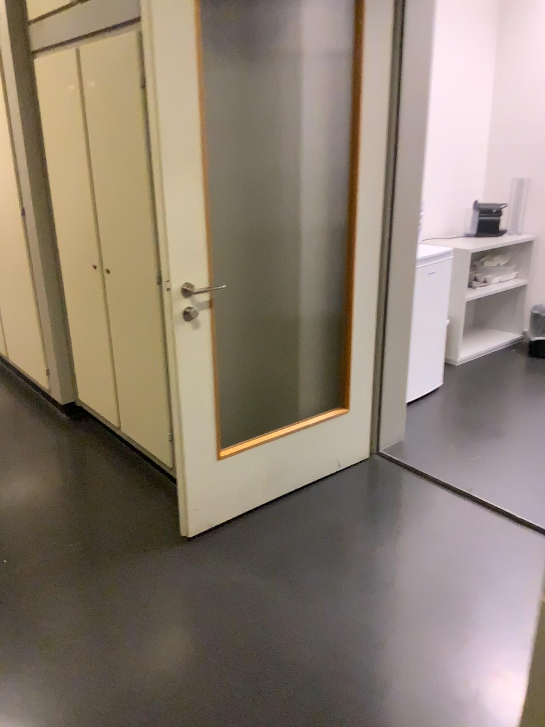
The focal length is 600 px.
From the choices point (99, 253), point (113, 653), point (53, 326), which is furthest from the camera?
point (53, 326)

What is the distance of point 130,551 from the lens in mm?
2275

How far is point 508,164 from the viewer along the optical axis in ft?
14.0

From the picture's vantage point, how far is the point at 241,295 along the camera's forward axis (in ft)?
8.57

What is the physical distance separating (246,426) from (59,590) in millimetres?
1061

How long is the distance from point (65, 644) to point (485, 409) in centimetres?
243

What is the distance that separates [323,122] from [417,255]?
0.98 meters

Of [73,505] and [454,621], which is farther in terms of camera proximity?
[73,505]

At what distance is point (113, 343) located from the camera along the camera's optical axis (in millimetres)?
2805

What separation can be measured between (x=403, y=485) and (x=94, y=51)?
219cm

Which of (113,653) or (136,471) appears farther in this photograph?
(136,471)

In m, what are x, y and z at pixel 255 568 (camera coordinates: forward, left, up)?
(2.18, 0.06, -0.77)

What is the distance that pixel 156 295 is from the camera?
2352 mm

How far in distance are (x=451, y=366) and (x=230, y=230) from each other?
2088 mm

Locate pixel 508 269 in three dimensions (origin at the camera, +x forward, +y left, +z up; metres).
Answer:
(4.31, -1.70, 0.61)

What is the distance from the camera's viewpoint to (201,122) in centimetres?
190

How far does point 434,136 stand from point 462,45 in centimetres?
60

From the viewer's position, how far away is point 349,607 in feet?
6.51

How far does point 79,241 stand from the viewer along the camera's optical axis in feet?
9.39

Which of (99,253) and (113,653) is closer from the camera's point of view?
(113,653)

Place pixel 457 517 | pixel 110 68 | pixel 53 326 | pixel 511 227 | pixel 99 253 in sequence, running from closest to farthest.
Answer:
pixel 110 68, pixel 457 517, pixel 99 253, pixel 53 326, pixel 511 227

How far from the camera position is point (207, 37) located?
2.31 meters

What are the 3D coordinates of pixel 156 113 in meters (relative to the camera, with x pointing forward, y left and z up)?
(1.80, 0.35, 0.73)
